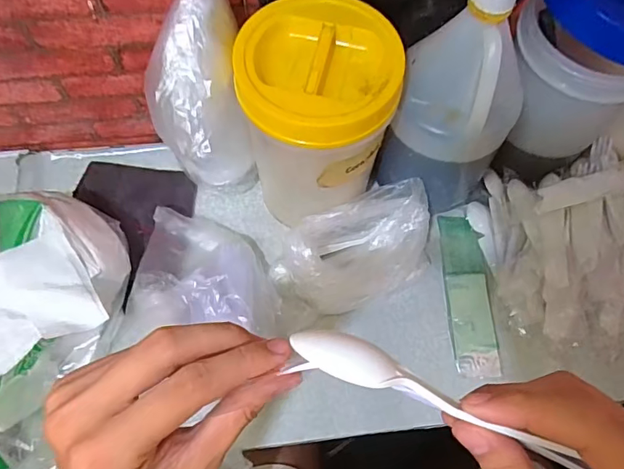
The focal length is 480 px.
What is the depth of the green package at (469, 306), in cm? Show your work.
Endpoints: (456, 215), (480, 378)
Actual size ≈ 21.5 cm
Size in the image = √((480 − 456)² + (378 − 215)²) = 165 px
Depth = focal length × actual size / size in the image = 480 × 21.5 / 165 = 62.5 cm
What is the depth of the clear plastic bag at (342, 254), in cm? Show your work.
Endpoints: (278, 288), (429, 217)
Actual size ≈ 20.6 cm
Size in the image = √((429 − 278)² + (288 − 217)²) = 167 px
Depth = focal length × actual size / size in the image = 480 × 20.6 / 167 = 59.2 cm
